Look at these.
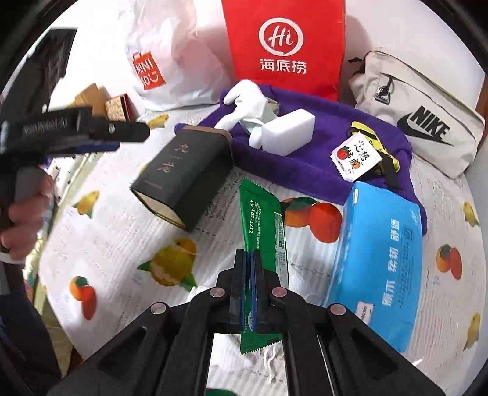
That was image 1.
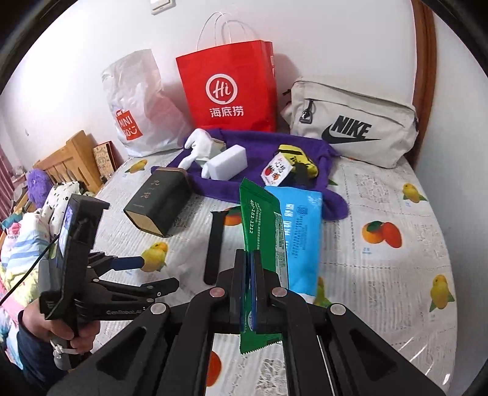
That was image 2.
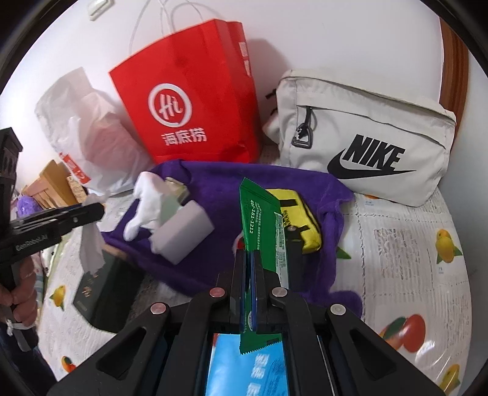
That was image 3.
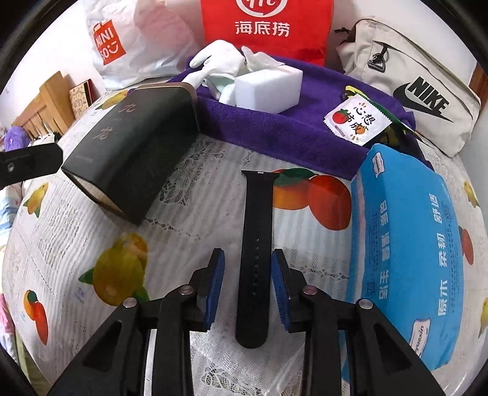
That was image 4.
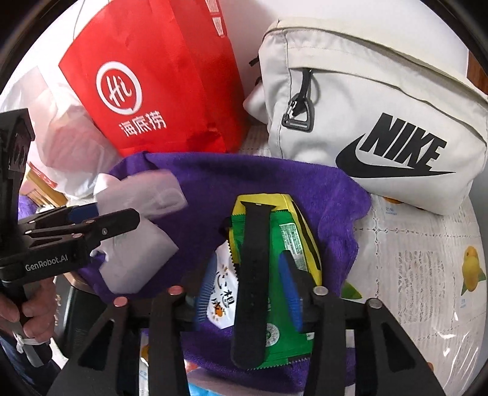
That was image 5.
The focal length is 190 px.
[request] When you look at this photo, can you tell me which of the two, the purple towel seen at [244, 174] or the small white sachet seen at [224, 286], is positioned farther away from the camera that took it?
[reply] the purple towel
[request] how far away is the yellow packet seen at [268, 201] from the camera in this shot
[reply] 7.0 inches
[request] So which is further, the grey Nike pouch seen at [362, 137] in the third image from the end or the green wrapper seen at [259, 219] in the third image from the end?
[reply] the grey Nike pouch
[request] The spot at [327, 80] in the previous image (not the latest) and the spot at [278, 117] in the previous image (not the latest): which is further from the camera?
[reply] the spot at [327, 80] in the previous image (not the latest)
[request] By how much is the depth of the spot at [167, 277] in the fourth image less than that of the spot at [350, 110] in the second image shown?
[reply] 8.7 inches
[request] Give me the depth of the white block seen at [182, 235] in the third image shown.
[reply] 9.0 inches
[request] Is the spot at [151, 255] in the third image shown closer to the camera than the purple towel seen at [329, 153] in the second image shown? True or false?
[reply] true
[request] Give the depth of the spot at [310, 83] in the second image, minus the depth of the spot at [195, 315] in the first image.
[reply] 11.8 inches
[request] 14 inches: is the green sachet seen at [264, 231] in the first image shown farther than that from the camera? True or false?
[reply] false
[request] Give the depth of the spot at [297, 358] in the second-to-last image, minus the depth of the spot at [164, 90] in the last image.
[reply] -2.8 inches
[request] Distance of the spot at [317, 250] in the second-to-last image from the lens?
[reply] 5.1 inches
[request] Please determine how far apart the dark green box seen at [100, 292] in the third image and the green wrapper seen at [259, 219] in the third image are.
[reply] 8.8 inches
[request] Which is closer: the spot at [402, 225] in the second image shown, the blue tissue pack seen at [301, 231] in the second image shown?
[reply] the blue tissue pack seen at [301, 231] in the second image shown
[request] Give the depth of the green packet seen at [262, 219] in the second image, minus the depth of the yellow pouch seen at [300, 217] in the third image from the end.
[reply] -3.8 inches
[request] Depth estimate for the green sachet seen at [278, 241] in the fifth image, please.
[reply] 5.8 inches
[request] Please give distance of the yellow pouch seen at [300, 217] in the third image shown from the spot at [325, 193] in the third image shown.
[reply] 2.1 inches
